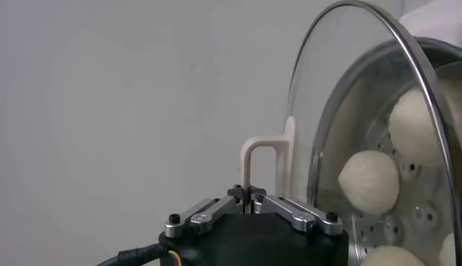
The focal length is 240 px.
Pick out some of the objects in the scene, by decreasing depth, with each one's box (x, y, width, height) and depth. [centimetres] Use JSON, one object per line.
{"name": "white steamed bun", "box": [339, 150, 60, 65], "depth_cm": 27.2}
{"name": "white steamed bun", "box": [388, 88, 53, 79], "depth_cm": 20.5}

